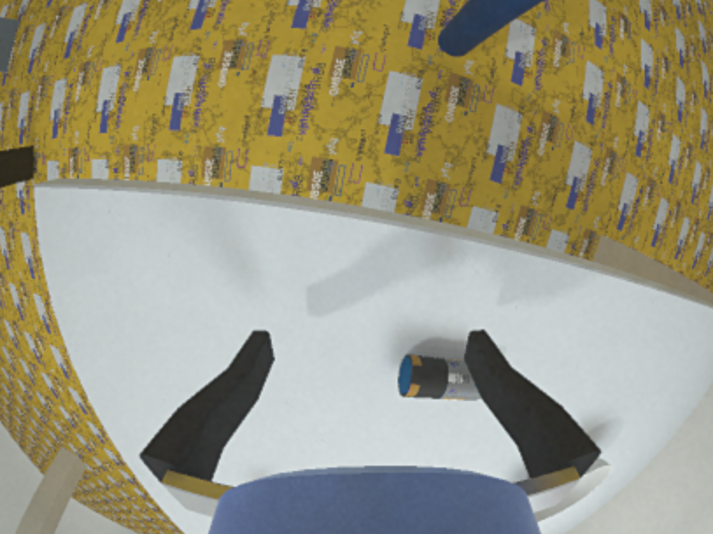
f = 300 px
> At what distance from the camera does point (41, 274) appear in cm?
Roughly 77.2 cm from the viewpoint.
> How far away does point (610, 396) sit from the point where this was shot in cm?
21.7 cm, roughly.
> Need depth of the battery at (435, 379) from the camera. Answer in cm.
15.4 cm from the camera.
> From the viewpoint of this shot, is point (561, 226) under 50 cm away? (yes/no)
no
